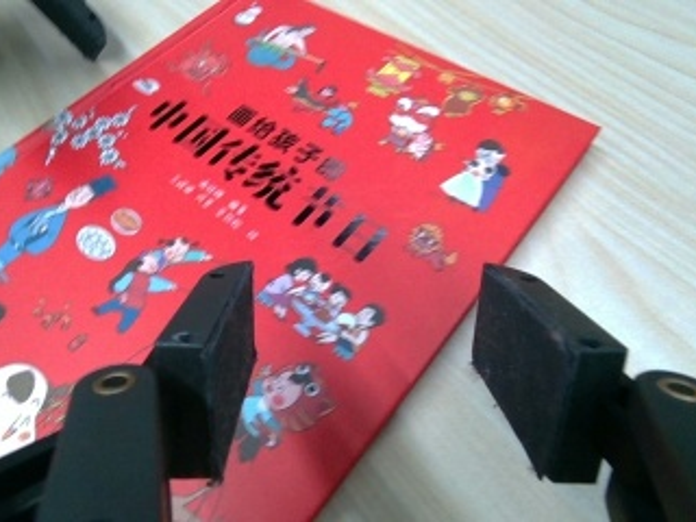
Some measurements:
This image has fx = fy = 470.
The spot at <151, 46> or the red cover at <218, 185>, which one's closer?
The red cover at <218, 185>.
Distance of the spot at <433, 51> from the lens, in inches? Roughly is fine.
8 inches.
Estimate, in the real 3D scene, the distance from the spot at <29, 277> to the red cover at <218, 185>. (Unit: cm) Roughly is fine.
7 centimetres.
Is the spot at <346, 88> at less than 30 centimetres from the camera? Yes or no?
Yes.
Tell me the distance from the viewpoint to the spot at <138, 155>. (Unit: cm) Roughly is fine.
17 centimetres.
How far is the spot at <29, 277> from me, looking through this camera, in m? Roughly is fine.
0.15 metres.
